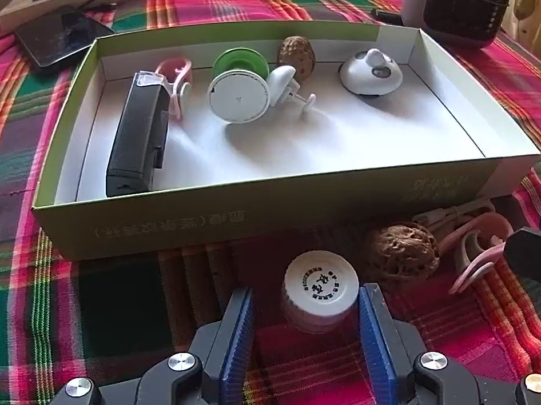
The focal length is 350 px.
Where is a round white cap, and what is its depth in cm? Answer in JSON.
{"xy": [320, 281], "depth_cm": 11.9}
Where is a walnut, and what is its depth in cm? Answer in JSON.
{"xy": [298, 54], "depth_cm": 20.5}
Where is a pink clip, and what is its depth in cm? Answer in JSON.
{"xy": [177, 72], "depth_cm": 19.2}
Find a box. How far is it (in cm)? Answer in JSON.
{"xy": [437, 142], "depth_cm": 20.9}
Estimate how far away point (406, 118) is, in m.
0.219
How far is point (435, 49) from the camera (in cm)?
23.3
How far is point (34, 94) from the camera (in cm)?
19.5
